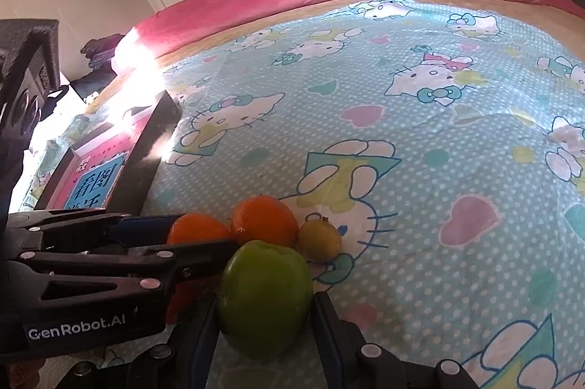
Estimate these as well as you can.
If this photo were rotated 180 degrees, which would then sit nearer the bottom edge, the green apple or the orange at x=264, y=218?
The orange

Rejecting the object shown higher in the frame, which of the green apple or the orange at x=264, y=218 would be chosen?
The green apple

